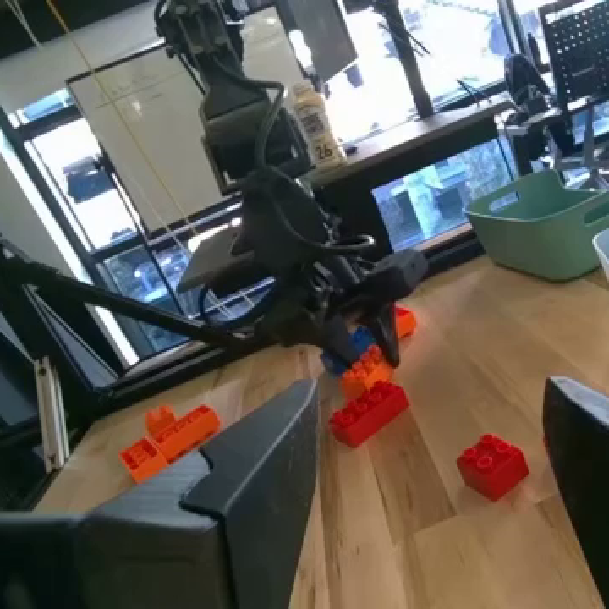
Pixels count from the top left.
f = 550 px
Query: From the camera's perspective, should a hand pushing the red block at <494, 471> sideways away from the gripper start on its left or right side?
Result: left
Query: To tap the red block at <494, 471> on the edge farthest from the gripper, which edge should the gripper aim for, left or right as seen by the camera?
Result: right
